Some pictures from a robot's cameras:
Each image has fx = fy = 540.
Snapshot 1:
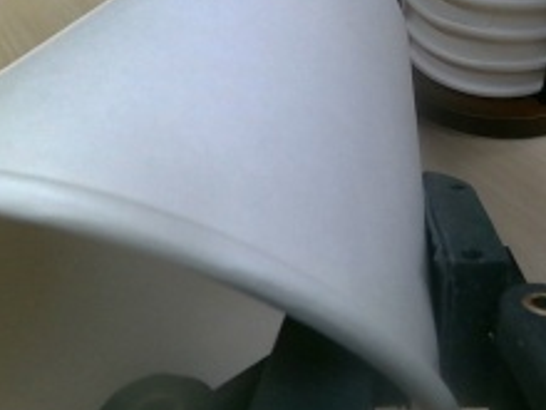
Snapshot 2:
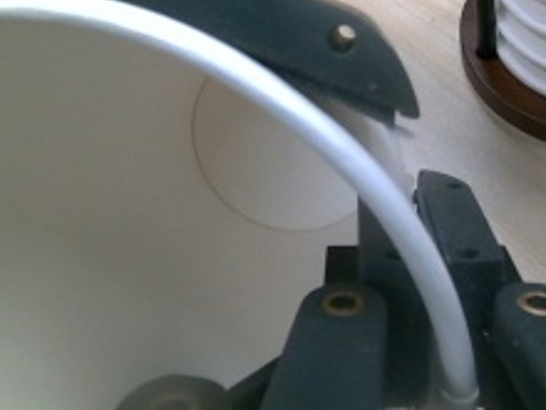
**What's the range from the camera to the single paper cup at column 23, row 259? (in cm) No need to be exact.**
12 centimetres

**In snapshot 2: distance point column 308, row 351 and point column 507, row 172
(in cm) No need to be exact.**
14 centimetres

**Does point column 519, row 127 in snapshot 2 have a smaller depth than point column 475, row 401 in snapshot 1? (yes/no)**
No

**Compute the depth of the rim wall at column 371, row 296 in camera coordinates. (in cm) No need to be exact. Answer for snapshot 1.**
6 centimetres

